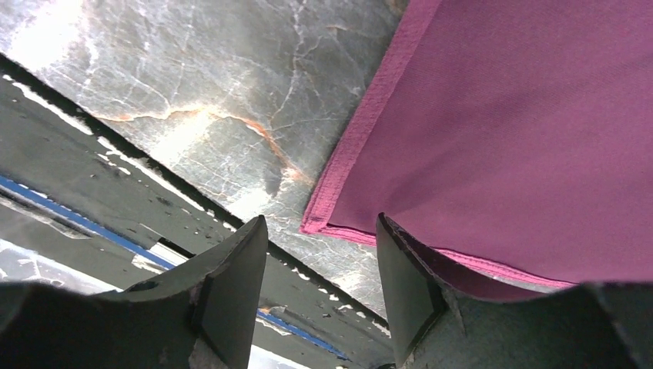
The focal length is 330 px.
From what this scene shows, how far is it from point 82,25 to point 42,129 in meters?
0.05

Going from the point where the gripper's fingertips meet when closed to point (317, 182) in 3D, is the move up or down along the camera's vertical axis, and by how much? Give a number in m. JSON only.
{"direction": "up", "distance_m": 0.018}

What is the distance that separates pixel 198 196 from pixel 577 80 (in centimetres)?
15.5

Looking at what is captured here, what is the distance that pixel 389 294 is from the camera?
120mm

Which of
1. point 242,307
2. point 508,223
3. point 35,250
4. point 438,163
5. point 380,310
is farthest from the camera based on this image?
point 380,310

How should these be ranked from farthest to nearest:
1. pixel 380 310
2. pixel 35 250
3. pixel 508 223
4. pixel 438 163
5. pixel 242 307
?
1. pixel 380 310
2. pixel 35 250
3. pixel 508 223
4. pixel 438 163
5. pixel 242 307

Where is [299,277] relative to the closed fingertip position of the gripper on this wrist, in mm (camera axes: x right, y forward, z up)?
(-14, 59, -41)

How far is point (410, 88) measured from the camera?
0.11 m

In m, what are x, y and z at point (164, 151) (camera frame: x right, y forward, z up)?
(-0.066, 0.137, 0.014)

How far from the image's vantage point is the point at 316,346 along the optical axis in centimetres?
29.0

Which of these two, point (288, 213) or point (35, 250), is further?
point (35, 250)

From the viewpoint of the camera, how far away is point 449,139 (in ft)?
0.41

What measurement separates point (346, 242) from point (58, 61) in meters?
0.14

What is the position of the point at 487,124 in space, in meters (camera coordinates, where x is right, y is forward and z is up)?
(0.059, 0.120, 0.022)

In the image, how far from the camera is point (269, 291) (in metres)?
0.22

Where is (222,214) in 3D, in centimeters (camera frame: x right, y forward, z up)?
(-5.1, 16.7, -1.4)

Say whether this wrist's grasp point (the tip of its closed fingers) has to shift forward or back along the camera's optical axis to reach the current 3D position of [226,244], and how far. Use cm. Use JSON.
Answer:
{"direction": "back", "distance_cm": 4.2}

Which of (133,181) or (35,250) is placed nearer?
(133,181)

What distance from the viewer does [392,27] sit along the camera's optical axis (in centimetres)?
9.7

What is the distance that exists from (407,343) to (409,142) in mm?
69

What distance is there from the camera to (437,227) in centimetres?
16.1

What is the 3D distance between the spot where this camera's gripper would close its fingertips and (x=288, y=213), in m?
0.02

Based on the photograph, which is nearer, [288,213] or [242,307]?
[242,307]

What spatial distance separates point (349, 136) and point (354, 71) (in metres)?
0.03

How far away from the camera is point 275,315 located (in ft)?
0.82

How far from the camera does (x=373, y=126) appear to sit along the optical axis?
0.398ft

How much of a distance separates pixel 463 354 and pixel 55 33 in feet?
0.46
